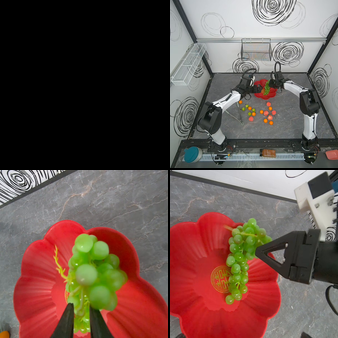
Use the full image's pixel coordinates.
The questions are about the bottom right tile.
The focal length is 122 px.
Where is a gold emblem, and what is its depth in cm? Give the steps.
Pixel: (220, 279)
Edges: (218, 291), (222, 265)
Apparent size = √((222 - 218)² + (291 - 265)²) = 26 px
Real size ≈ 5.7 cm
Distance from the camera = focal length × real size / apparent size = 122 × 5.7 / 26 = 26.7 cm
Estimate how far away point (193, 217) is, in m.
0.293
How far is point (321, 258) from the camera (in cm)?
16.1
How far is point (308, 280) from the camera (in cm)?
15.4
